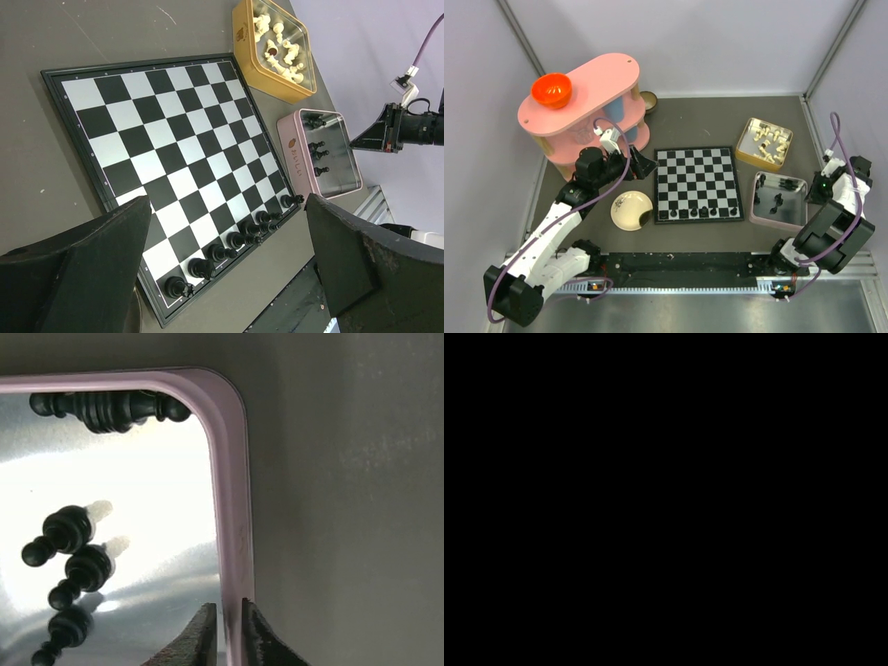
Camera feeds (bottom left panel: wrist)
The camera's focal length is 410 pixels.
(1) how much distance between gripper fingers and the pink tin at (232,509)
Measure in centimeters.
Solution: 4.1 cm.
